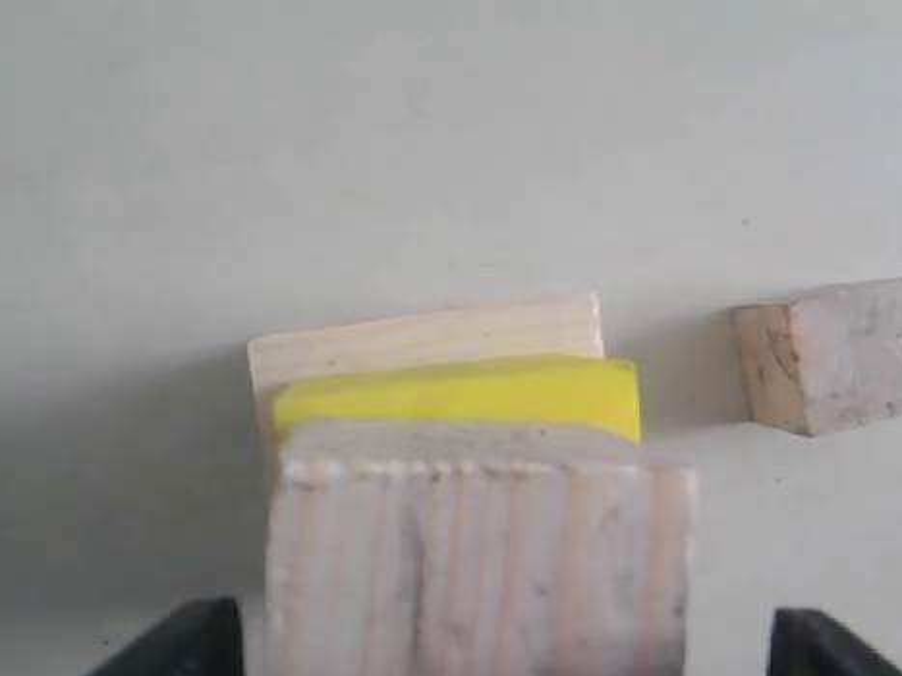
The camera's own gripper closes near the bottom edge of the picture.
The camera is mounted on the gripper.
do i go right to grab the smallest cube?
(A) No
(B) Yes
(B) Yes
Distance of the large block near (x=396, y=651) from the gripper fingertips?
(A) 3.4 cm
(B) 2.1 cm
(B) 2.1 cm
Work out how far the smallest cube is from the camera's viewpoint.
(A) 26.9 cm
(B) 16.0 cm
(A) 26.9 cm
